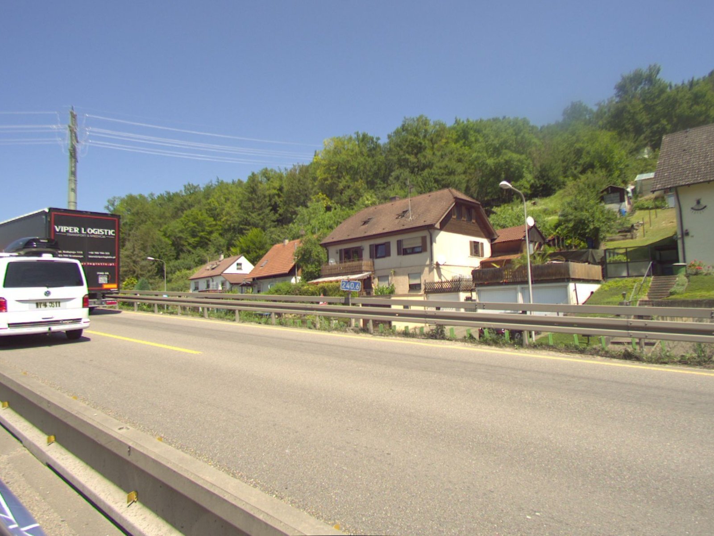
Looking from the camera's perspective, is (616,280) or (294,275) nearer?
(616,280)

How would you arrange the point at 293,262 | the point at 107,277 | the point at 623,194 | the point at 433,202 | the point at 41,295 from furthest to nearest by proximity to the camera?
1. the point at 623,194
2. the point at 293,262
3. the point at 433,202
4. the point at 107,277
5. the point at 41,295

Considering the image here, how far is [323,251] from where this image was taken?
46886mm

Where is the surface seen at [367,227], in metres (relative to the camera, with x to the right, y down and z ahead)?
(0.95, -3.55, 40.12)

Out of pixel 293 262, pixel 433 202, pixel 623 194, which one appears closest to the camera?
pixel 433 202

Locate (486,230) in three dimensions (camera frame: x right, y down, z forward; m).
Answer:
(11.49, -3.23, 39.89)

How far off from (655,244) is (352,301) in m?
25.2

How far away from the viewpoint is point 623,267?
97.3 ft

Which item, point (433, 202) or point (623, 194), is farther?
point (623, 194)

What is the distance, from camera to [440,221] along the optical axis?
33.9 metres

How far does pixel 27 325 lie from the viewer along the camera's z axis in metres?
8.02

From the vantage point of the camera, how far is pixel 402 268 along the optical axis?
117 ft

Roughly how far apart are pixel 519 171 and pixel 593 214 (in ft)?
104

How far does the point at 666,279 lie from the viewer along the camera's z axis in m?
27.6

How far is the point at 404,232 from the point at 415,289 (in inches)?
175

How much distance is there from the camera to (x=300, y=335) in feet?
37.4

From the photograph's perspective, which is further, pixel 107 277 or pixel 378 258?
pixel 378 258

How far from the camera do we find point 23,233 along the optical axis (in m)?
18.1

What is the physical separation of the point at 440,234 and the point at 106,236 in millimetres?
24137

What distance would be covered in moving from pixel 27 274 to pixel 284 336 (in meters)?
5.49

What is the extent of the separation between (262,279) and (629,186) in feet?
162

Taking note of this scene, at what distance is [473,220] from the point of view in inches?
1510

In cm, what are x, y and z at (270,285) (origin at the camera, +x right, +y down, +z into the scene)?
(-1019, 195, 5209)
